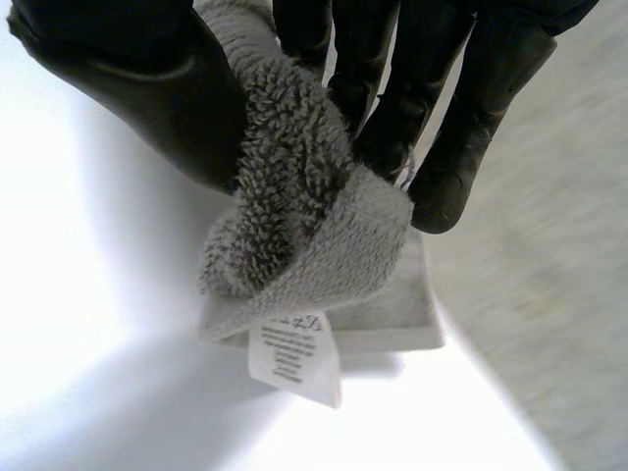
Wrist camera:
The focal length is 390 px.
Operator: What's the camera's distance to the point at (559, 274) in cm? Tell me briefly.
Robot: Somewhere near 53.3cm.
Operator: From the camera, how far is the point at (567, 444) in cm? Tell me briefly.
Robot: I'd say 54.8cm.
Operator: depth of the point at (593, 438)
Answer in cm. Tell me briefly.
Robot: 53.0cm.
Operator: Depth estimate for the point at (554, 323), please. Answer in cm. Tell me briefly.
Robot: Somewhere near 54.1cm.
